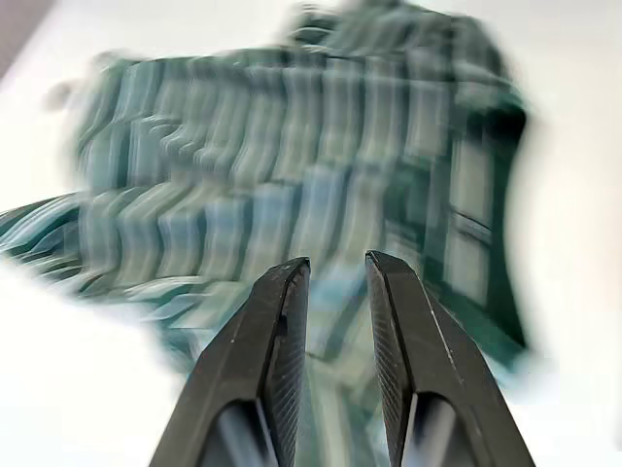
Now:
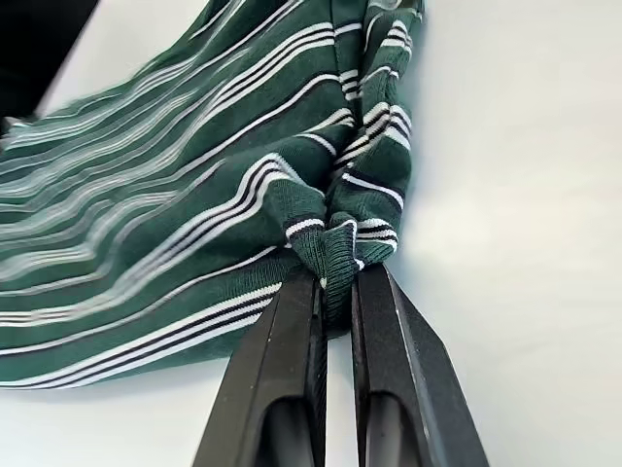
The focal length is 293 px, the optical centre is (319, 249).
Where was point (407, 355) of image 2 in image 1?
on the gripper
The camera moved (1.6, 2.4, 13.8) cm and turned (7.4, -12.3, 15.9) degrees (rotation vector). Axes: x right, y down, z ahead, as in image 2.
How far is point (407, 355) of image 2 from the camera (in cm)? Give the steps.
In image 1: it moves with the camera, so can't triangulate
Depth: about 5.7 cm
